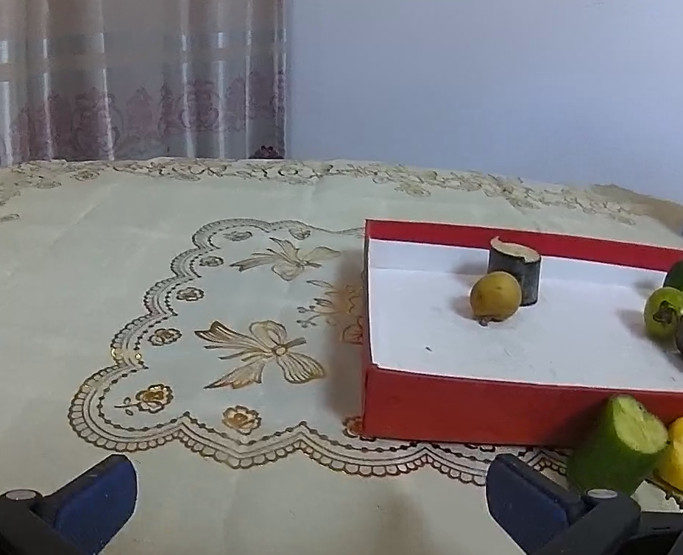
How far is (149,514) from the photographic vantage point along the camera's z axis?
177 millimetres

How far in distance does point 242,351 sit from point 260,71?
1.186 metres

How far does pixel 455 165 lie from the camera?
126.7 cm

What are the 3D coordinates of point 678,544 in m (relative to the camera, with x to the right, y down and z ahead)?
(0.054, 0.040, 0.067)

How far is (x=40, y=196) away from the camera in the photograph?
1.673 feet

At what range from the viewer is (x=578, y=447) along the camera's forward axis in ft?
0.674

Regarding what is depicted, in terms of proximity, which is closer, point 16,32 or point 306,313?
point 306,313

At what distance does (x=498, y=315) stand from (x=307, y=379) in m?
0.121

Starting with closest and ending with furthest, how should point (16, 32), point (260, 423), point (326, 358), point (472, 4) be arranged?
point (260, 423) → point (326, 358) → point (16, 32) → point (472, 4)

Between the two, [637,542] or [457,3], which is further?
[457,3]

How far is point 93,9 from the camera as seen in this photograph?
0.821 meters

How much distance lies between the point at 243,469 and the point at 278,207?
1.059 ft

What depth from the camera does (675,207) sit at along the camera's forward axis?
63.7cm

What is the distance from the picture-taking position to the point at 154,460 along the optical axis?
20.4 centimetres

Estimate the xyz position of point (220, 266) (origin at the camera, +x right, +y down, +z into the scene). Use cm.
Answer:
(-8.4, -0.8, 37.6)

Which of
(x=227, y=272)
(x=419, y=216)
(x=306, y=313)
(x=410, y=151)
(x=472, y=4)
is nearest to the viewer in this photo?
(x=306, y=313)

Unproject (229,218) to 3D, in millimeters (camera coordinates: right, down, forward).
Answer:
(-95, -51, 465)

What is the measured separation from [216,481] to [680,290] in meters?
0.329

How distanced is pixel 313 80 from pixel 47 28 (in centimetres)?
67.9

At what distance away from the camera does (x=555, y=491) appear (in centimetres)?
10.1

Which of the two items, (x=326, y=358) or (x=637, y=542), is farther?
(x=326, y=358)

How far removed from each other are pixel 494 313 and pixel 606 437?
13.0 cm

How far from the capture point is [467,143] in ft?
4.064
